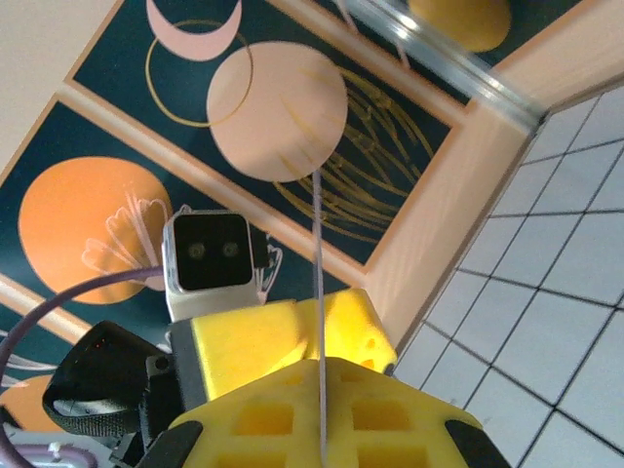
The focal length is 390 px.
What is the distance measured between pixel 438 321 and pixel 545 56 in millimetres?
436

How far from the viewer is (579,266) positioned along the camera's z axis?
15.29 inches

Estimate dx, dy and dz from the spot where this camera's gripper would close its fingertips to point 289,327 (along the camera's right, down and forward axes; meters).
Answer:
(-0.009, -0.006, 0.028)

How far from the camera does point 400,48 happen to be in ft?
2.310

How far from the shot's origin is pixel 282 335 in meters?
0.121

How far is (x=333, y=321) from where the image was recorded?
134 millimetres

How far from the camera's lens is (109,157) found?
67.0 centimetres

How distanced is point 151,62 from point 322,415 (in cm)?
75.2

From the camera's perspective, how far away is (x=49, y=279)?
0.663 m

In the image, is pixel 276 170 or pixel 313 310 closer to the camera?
pixel 313 310

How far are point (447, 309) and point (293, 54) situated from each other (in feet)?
1.680

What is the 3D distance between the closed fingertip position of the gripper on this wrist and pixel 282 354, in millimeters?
28

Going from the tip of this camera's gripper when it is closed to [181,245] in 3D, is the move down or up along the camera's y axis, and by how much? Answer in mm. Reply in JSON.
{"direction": "up", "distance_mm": 31}

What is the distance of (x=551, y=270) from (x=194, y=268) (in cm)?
39.6

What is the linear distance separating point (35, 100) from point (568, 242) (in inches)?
32.66

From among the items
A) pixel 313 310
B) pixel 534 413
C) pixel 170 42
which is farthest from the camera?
pixel 170 42

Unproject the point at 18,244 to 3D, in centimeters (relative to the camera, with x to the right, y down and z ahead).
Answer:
(-50.7, 1.1, 65.7)

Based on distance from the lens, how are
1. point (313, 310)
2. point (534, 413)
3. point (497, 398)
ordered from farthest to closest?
1. point (497, 398)
2. point (534, 413)
3. point (313, 310)

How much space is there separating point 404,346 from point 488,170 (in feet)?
1.204

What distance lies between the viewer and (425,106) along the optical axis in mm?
712

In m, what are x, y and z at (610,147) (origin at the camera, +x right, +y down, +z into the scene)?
(0.353, -0.107, 0.450)

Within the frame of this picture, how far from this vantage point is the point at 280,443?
0.058 meters

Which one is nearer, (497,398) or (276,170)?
(497,398)

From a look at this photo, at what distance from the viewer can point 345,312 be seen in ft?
0.439

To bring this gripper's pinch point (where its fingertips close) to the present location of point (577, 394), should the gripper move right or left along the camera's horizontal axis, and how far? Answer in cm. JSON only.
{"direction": "right", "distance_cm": 21.6}

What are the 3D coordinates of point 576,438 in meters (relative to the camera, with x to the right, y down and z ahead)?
(0.204, 0.154, 0.293)

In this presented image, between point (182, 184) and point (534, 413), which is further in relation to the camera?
point (182, 184)
